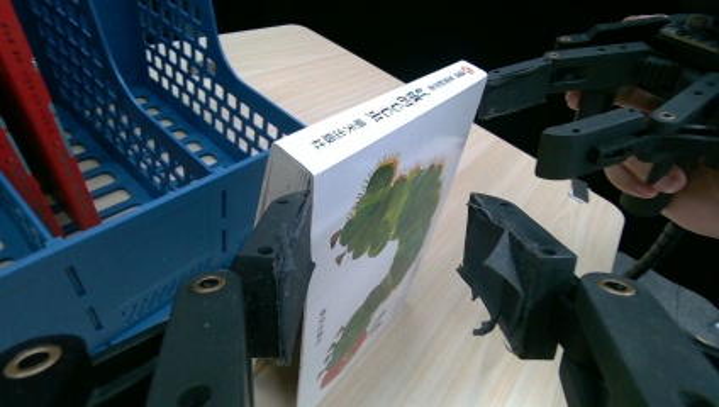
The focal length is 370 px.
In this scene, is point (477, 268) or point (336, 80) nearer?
point (477, 268)

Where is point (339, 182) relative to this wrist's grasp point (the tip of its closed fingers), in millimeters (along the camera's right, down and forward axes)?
(-16, -12, -7)

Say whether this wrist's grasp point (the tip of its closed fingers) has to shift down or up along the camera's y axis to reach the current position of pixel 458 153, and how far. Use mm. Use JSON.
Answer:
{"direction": "up", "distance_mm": 34}

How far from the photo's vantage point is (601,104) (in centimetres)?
20.8

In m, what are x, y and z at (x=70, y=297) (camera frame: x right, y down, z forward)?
(-0.136, 0.045, 0.173)

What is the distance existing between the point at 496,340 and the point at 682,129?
19.7 cm

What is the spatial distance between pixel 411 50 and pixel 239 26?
73.7 cm

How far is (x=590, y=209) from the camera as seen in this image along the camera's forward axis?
44.9cm

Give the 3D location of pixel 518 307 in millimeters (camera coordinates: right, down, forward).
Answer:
(34, 22, 77)

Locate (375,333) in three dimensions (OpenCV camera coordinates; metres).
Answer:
(0.012, 0.090, 0.252)

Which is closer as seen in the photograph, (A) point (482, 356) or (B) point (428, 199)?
(B) point (428, 199)

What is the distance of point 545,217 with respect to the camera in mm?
414

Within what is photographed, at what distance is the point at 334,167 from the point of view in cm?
9.3

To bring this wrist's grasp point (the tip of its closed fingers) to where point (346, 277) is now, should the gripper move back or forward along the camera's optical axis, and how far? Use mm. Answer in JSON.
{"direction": "forward", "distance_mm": 45}

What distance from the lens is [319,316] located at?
0.487 feet

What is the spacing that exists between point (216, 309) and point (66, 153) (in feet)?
0.71

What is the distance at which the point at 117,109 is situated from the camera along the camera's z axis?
26.6cm

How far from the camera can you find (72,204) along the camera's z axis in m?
0.24

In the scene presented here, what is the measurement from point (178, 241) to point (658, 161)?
0.811 ft

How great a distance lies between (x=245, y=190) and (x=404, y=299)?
14.3 cm

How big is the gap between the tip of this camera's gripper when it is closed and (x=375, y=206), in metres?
0.04

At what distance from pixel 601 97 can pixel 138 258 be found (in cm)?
26.9

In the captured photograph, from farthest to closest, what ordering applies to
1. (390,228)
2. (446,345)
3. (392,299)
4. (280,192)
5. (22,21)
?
(22,21) → (446,345) → (392,299) → (390,228) → (280,192)

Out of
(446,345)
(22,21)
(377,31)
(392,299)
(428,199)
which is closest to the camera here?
(428,199)

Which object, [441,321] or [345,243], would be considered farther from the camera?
[441,321]

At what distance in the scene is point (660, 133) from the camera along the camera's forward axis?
0.15 m

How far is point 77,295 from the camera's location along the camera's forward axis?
17.5 centimetres
